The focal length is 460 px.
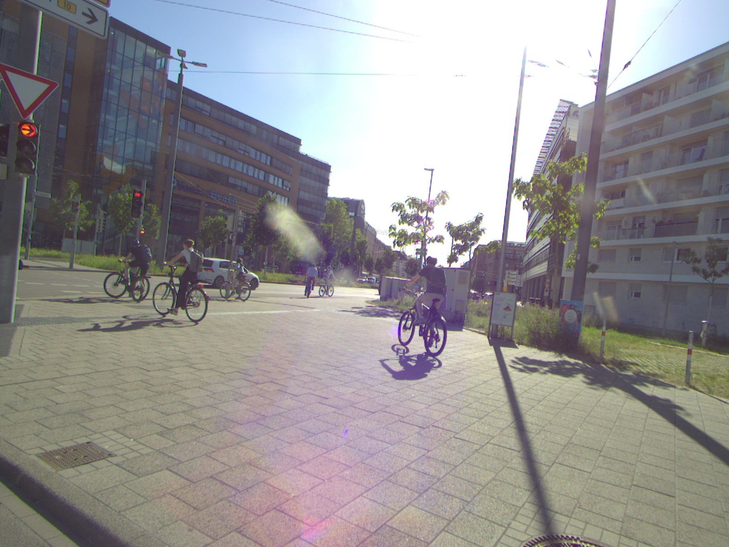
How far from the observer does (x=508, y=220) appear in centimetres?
1265

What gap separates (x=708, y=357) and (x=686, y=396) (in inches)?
362

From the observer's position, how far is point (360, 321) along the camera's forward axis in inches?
549

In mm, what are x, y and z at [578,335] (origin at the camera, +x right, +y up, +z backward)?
(5417, -1507, -11310)

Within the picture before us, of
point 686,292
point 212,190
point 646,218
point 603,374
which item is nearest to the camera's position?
point 603,374

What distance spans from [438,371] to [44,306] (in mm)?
9039

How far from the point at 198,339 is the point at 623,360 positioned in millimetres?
8823

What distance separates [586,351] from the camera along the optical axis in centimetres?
1107

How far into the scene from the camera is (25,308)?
10253 mm

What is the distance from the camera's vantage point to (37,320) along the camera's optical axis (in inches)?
338

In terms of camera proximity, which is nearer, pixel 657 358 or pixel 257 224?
pixel 657 358

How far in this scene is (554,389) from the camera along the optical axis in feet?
21.4

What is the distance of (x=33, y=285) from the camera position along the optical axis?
1507 cm

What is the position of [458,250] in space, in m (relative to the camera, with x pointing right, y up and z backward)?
(6.43, 1.52, -31.07)

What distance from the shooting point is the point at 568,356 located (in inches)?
401

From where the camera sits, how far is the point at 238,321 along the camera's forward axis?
11106mm

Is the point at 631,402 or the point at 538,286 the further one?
the point at 538,286

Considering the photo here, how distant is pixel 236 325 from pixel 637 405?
7.73m

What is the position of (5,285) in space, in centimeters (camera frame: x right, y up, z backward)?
(-1050, -34, -1441)

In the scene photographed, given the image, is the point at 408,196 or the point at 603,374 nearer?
the point at 603,374

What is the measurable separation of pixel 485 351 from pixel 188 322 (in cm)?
643

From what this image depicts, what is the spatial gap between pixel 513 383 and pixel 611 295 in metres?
41.5

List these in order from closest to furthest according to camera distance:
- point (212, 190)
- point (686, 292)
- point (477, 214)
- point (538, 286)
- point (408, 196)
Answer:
point (408, 196), point (477, 214), point (686, 292), point (538, 286), point (212, 190)
